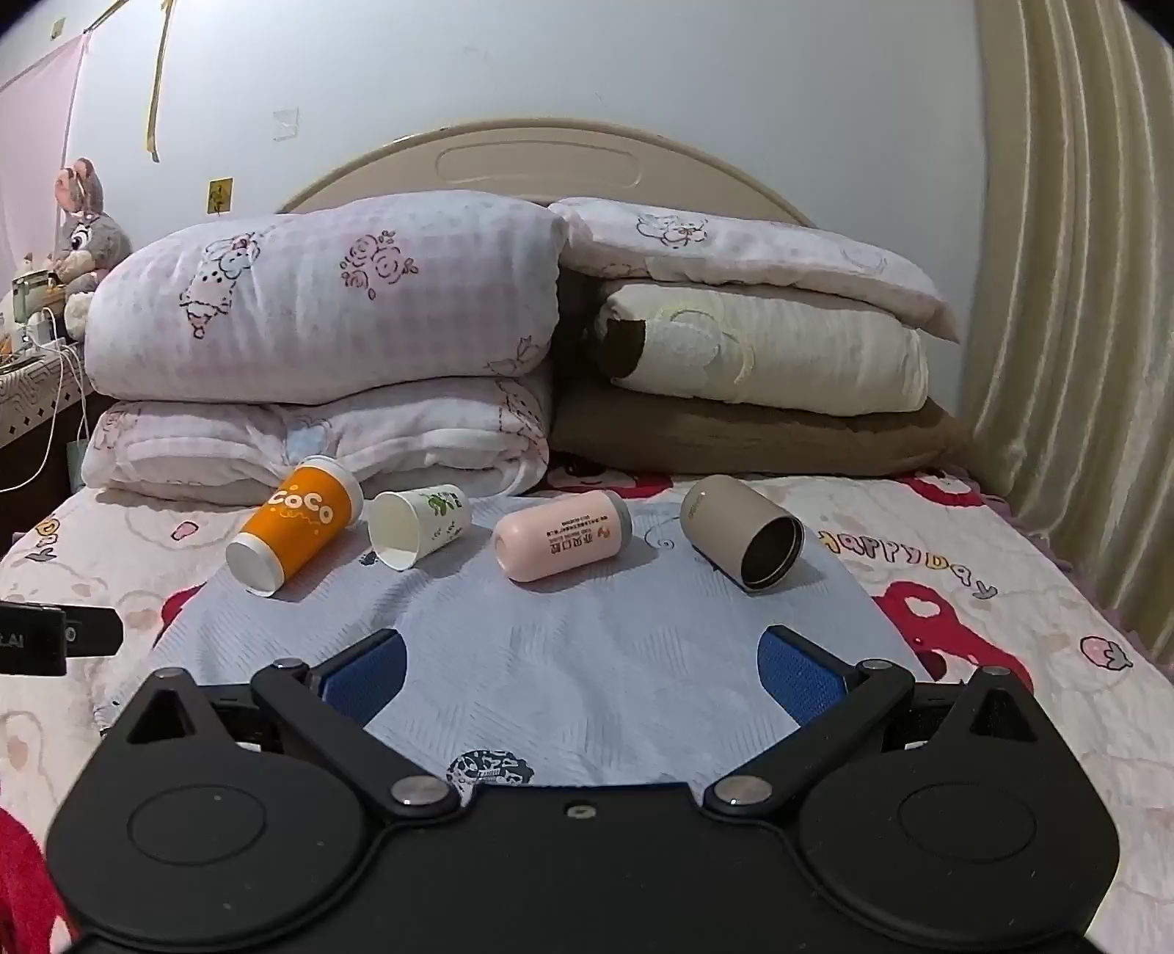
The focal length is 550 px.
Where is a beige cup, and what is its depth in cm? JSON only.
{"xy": [742, 540], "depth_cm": 44.5}
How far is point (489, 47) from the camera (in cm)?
84.3
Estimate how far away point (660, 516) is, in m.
0.59
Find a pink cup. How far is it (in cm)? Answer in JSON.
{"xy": [562, 544], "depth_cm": 45.5}
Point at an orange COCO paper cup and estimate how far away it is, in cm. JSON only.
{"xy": [294, 533], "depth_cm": 43.4}
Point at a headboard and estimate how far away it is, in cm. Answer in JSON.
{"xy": [544, 162], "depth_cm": 92.0}
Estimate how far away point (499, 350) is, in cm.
58.0
